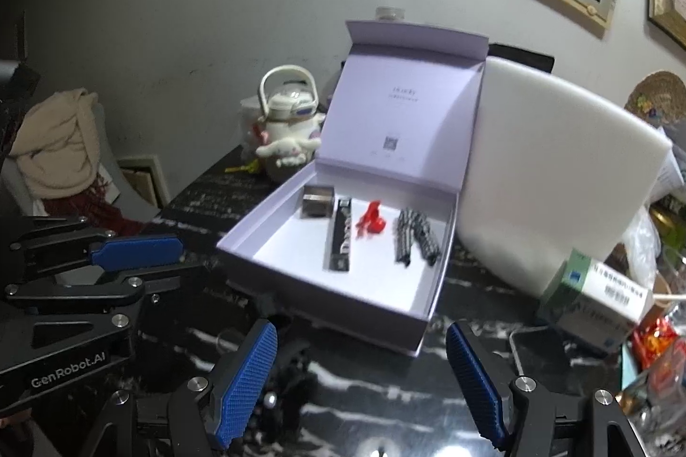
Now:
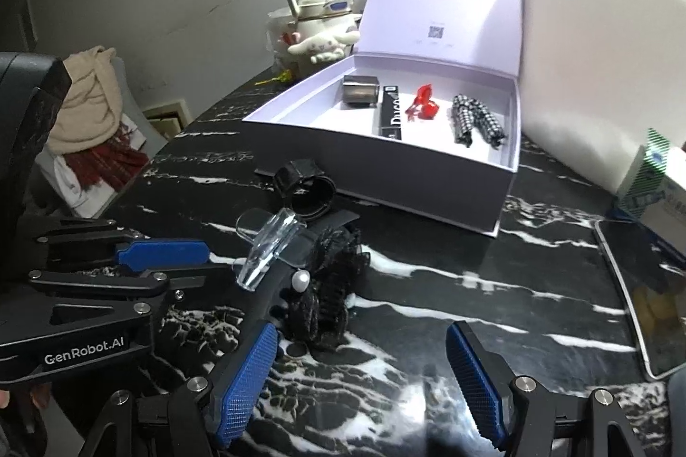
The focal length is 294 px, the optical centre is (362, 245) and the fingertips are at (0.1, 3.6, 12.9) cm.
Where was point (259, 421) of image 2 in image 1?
out of view
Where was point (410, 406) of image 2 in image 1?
out of view
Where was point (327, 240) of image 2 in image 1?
[287, 363]
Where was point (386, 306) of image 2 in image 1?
[329, 412]
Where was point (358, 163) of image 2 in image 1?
[310, 300]
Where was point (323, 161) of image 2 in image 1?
[283, 293]
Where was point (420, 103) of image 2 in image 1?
[368, 220]
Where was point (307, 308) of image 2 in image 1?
[275, 410]
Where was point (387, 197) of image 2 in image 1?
[333, 324]
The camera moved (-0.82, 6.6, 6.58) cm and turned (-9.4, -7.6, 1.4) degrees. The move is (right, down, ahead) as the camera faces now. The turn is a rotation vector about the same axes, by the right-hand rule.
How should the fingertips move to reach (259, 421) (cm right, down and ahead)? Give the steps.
In image 1: out of view, so can't triangulate
Depth by eye ~ 13.0 cm
Right of the camera ~ -5.5 cm
Down from the camera ~ 9.5 cm
From the fingertips = (right, down, depth) - fingertips = (-5.5, 9.5, 13.0) - (0.1, 3.6, 12.9) = (-5.6, 5.9, 0.1) cm
Between the fingers? no
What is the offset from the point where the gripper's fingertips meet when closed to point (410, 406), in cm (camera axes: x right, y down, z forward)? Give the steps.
In image 1: out of view, so can't triangulate
Depth by eye ~ 13.3 cm
Right of the camera ~ 2.5 cm
Down from the camera ~ 8.3 cm
From the fingertips = (right, down, depth) - fingertips = (2.5, 8.3, 13.3) - (0.1, 3.6, 12.9) = (2.4, 4.7, 0.4) cm
Between the fingers? no
